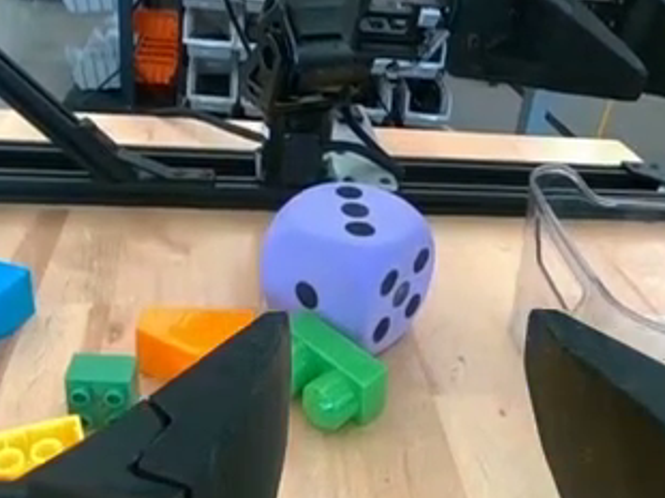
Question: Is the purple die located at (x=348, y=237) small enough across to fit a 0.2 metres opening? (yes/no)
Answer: yes

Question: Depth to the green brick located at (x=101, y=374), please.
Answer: 0.333 metres

